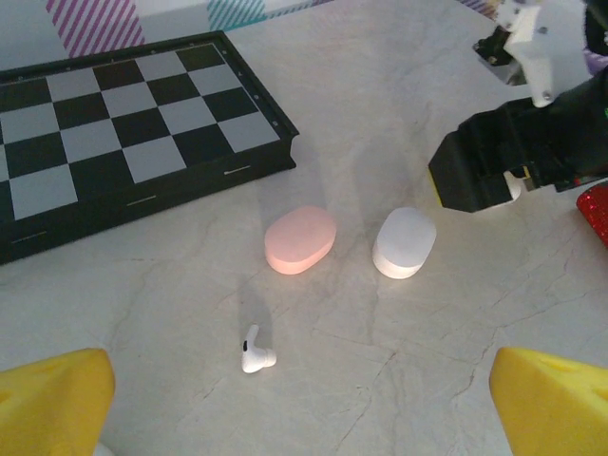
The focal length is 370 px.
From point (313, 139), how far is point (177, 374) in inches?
9.74

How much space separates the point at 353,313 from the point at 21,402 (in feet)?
0.744

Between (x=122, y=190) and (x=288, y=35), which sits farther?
(x=288, y=35)

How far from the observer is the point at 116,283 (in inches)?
10.71

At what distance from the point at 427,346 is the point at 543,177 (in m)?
0.135

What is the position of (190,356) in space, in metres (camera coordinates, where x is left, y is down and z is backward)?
(0.072, 0.085, -0.247)

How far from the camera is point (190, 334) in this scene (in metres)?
0.255

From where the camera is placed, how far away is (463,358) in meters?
0.259

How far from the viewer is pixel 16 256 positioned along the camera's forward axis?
27.2cm

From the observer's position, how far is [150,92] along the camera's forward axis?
1.099ft

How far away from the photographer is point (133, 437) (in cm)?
21.8

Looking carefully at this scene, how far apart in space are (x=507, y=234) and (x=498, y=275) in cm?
4.7

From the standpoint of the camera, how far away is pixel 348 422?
0.231 metres

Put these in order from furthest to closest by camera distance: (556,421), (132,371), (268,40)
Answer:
(268,40), (132,371), (556,421)

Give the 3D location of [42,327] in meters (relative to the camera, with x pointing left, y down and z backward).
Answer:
(0.174, 0.066, -0.250)

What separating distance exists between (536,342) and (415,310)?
8.9 cm

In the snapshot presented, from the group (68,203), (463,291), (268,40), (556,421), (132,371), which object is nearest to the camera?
(556,421)

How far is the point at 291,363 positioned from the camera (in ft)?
0.816

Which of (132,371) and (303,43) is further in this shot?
(303,43)

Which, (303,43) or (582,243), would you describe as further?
(303,43)

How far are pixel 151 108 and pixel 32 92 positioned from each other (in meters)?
0.106

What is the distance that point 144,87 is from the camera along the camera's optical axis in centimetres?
33.8

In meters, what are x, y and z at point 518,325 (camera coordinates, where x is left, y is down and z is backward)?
(-0.164, 0.072, -0.276)
